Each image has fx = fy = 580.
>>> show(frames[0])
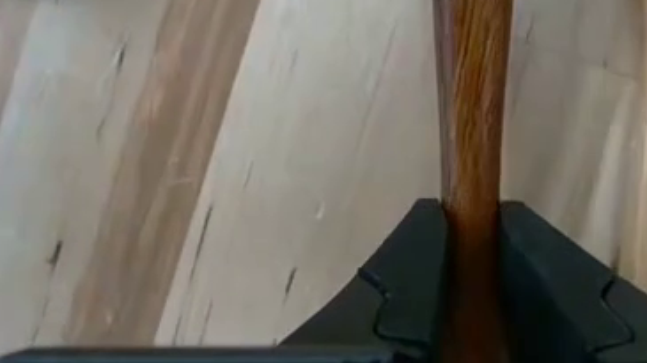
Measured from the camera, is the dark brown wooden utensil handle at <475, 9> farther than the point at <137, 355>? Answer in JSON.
{"estimate": true}
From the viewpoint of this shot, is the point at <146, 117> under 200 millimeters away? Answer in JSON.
{"estimate": true}
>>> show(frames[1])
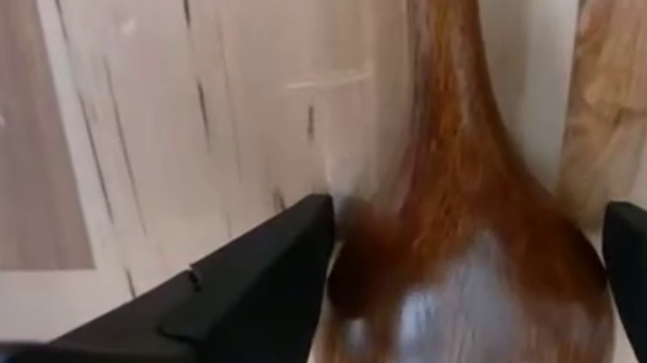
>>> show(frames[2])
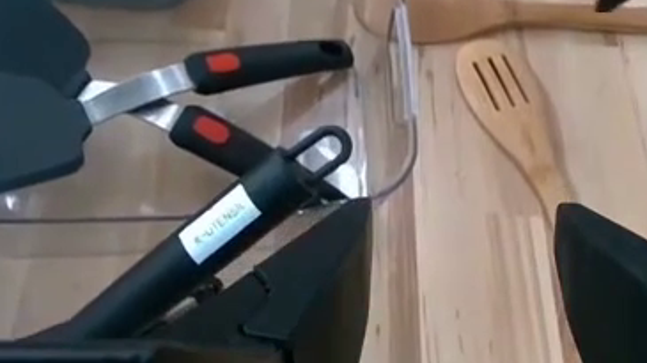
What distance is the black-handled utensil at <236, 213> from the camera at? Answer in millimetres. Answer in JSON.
{"estimate_mm": 188}
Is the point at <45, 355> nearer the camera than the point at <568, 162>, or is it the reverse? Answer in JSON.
{"estimate": "point at <45, 355>"}
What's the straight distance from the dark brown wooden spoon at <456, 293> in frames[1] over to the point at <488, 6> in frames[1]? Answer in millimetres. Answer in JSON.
{"estimate_mm": 45}
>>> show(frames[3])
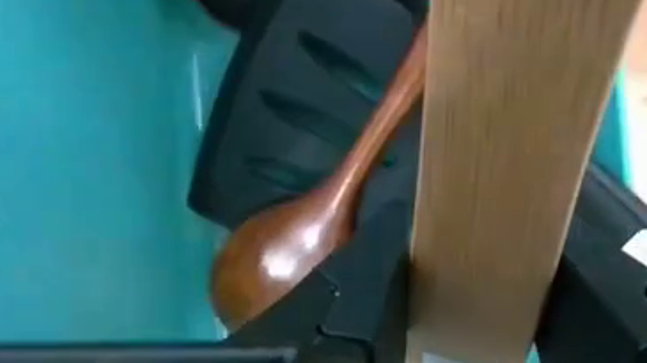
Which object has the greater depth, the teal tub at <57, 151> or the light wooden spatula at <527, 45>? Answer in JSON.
{"estimate": "teal tub"}
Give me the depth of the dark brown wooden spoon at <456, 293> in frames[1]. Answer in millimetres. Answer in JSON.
{"estimate_mm": 88}
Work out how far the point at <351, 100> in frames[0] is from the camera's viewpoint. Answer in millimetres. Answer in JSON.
{"estimate_mm": 121}
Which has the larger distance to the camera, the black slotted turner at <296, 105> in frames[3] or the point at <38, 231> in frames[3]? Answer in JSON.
{"estimate": "black slotted turner at <296, 105> in frames[3]"}
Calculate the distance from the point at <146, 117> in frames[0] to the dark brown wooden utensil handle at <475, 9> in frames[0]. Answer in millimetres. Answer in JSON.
{"estimate_mm": 72}
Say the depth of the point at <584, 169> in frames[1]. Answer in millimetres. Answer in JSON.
{"estimate_mm": 94}
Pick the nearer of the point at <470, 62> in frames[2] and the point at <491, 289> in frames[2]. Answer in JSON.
{"estimate": "point at <491, 289> in frames[2]"}
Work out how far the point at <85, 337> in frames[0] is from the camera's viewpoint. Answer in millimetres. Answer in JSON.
{"estimate_mm": 134}
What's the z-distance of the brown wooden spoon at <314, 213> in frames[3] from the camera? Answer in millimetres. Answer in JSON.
{"estimate_mm": 226}
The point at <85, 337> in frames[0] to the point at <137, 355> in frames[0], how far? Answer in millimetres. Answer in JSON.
{"estimate_mm": 105}
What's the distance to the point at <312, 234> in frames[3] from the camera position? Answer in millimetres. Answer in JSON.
{"estimate_mm": 225}
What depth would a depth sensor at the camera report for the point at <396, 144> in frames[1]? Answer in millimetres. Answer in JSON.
{"estimate_mm": 98}
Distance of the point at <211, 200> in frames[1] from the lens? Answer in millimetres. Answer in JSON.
{"estimate_mm": 111}
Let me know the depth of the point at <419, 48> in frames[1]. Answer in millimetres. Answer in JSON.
{"estimate_mm": 86}
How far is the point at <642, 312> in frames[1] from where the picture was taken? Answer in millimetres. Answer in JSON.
{"estimate_mm": 86}
